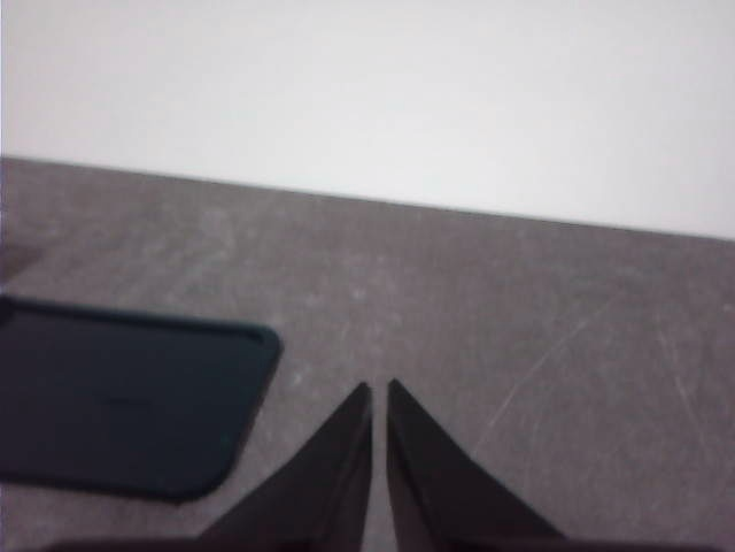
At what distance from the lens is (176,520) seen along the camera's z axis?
265 mm

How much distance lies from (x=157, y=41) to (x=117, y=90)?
90mm

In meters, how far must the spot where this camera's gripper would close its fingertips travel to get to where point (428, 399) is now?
0.253

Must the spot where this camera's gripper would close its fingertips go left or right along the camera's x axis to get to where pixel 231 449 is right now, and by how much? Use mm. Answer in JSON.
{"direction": "left", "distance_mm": 85}

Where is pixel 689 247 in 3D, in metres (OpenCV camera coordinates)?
(0.411, -0.035, 0.685)

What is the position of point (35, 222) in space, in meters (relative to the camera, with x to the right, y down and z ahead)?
(-0.367, -0.056, 0.558)

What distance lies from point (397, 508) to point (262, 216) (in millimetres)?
563

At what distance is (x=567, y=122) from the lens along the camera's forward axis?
0.660 meters

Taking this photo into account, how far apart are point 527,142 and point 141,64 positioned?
513 millimetres

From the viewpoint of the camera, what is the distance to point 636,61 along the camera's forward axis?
62.2 cm

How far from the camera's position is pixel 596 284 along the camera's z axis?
56.0 cm

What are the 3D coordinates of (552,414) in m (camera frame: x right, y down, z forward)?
(0.124, 0.098, 0.366)

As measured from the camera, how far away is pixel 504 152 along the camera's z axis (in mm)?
684

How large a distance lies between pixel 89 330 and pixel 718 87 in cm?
72.3

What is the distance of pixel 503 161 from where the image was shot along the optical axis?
69.0 centimetres

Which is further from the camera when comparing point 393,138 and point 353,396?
point 393,138

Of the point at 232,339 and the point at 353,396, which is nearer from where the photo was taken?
the point at 353,396

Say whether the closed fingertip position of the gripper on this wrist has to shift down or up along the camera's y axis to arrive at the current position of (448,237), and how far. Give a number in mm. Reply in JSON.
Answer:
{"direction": "up", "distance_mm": 75}

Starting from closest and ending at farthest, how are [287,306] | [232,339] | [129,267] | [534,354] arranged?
[232,339] < [534,354] < [287,306] < [129,267]

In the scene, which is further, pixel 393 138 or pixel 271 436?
pixel 393 138

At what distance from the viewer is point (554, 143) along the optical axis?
67.4 cm

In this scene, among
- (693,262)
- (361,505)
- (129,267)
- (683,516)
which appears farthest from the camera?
(693,262)

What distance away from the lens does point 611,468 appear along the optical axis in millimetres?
327

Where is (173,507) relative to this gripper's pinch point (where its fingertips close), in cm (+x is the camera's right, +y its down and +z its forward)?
(-10.6, 9.2, 14.8)

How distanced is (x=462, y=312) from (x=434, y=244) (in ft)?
0.501

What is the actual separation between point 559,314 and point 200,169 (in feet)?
1.720

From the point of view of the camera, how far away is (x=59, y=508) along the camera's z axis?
264 millimetres
